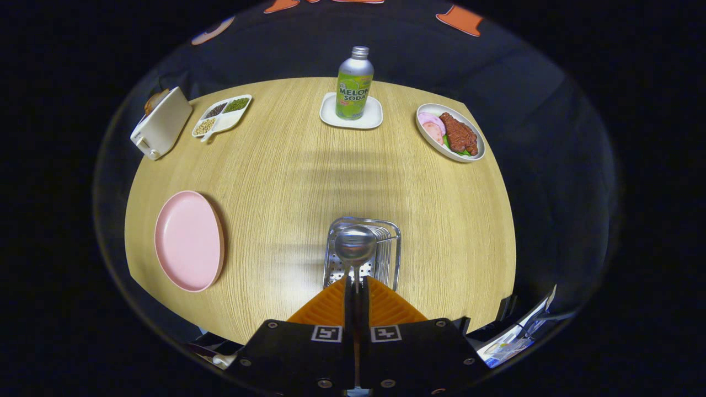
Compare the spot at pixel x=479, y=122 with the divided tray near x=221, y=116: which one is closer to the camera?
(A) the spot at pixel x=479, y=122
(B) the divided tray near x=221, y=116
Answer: B
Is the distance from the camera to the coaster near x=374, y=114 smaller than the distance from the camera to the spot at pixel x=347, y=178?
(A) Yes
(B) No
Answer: B
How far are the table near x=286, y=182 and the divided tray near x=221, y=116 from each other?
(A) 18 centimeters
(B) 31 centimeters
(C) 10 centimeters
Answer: B
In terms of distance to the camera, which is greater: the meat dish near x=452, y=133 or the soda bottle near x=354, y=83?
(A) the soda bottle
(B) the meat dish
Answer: B
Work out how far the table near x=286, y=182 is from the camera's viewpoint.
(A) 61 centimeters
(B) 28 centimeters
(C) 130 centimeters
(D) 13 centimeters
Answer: B
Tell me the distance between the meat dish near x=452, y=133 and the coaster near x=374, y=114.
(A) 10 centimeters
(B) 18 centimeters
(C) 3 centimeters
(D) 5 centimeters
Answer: B
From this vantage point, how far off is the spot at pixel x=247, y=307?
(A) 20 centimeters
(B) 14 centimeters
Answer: A
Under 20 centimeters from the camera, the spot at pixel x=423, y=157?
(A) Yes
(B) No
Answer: B
